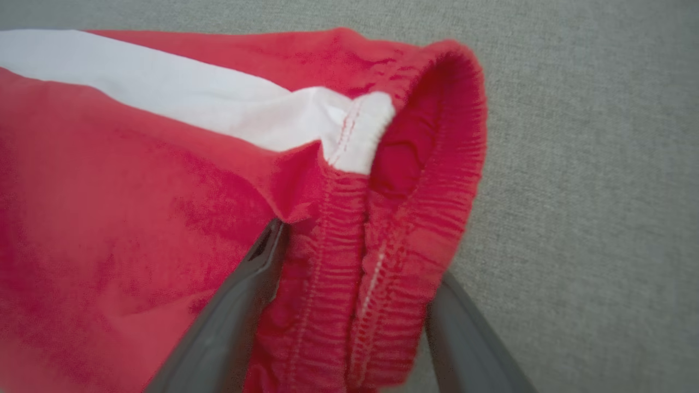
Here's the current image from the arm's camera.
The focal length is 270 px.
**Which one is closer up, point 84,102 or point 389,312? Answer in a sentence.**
Point 389,312 sits closer.

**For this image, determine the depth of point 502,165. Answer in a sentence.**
That's 101mm.

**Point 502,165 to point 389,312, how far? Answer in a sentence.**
It's about 70mm.

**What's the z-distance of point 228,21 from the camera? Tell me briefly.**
Depth: 146mm.

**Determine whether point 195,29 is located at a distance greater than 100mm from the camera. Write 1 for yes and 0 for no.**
1

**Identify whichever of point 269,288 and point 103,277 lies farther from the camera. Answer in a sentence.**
Point 103,277 is the more distant one.

